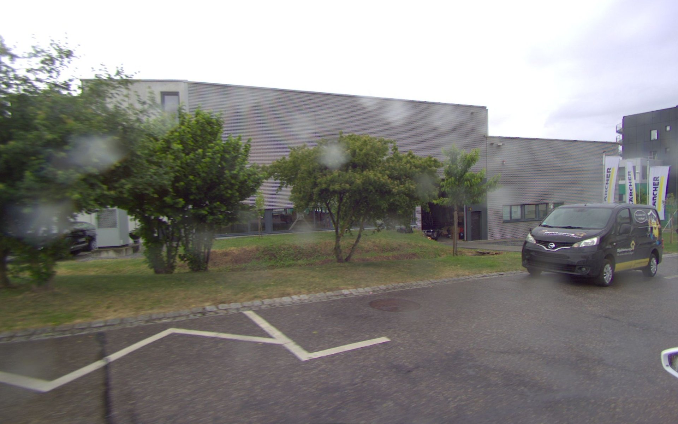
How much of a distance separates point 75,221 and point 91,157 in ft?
3.57

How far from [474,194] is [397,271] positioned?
4.47m

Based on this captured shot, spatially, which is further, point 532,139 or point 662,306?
point 532,139

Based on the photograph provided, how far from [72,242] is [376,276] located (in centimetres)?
568

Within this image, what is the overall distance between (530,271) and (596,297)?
1.86 m

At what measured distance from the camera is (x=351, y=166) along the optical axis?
27.0 ft

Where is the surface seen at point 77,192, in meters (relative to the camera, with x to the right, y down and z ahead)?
(-3.58, -0.29, 4.73)

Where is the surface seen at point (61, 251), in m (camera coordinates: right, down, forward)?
(-4.65, 0.59, 5.77)

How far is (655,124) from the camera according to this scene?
67.3 meters

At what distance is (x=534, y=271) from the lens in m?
8.01

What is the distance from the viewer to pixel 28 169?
4.62 metres

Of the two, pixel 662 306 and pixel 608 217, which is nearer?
pixel 662 306

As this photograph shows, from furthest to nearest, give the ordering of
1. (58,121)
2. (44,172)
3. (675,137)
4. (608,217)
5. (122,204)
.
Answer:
(675,137) → (608,217) → (122,204) → (58,121) → (44,172)

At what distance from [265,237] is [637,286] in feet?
43.1

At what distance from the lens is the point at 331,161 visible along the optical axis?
26.1ft

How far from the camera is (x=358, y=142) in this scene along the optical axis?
821 cm

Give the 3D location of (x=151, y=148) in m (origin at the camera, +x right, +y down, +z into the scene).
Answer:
(-4.16, -1.38, 7.60)

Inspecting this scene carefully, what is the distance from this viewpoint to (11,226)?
17.6 feet

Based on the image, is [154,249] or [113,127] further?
[154,249]

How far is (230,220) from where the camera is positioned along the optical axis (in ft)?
26.9

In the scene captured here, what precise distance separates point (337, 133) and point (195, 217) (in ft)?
13.7

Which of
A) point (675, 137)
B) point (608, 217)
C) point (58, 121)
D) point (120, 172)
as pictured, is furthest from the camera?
point (675, 137)

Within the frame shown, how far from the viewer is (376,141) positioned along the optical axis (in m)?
8.03
